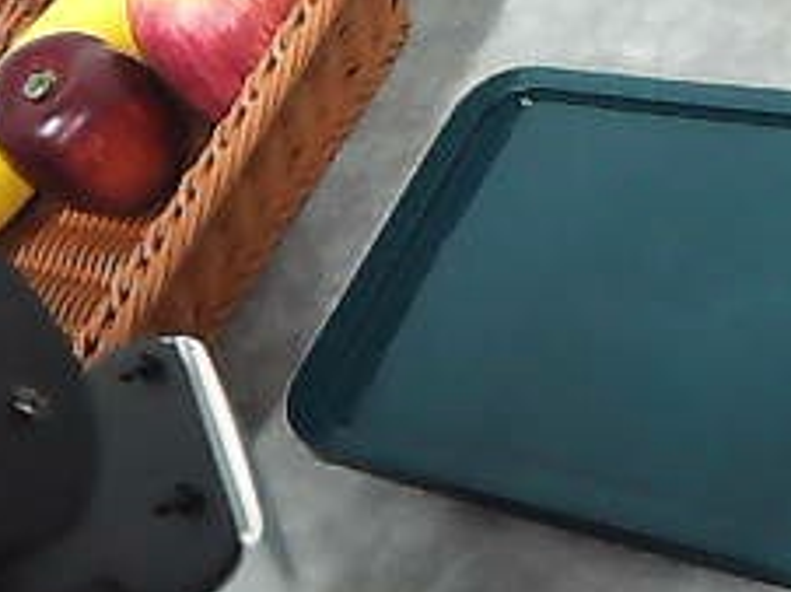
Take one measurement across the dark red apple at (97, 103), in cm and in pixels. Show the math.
True span ≈ 5.5 cm
Opposite edges: (52, 195), (122, 54)
Apparent span = √((122 - 52)² + (195 - 54)²) = 157 px
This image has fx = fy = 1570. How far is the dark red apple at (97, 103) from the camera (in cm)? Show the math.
Depth = focal length × true span / apparent span = 1570 × 5.5 / 157 = 55.0 cm
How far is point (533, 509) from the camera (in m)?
0.459
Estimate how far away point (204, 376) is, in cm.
32.1
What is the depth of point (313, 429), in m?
0.508
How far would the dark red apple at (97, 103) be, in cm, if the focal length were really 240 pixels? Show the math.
Depth = focal length × true span / apparent span = 240 × 5.5 / 157 = 8.4 cm
